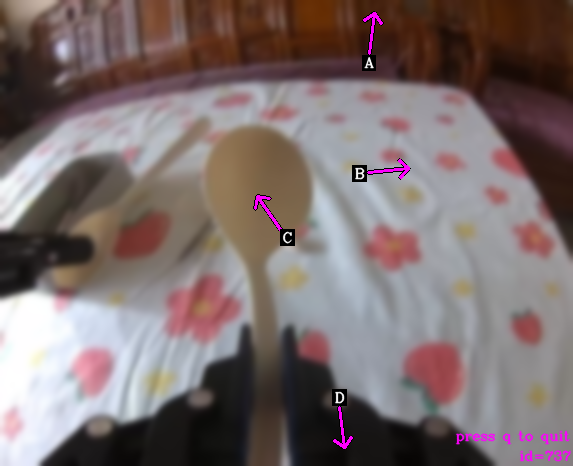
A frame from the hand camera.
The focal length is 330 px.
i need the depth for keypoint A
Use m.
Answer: ~1.016 m
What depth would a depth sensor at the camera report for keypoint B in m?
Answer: ~0.382 m
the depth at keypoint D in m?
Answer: ~0.063 m
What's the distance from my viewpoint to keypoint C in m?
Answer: ~0.150 m
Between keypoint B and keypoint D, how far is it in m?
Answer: ~0.372 m
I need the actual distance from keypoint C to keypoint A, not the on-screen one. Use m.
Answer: ~1.257 m
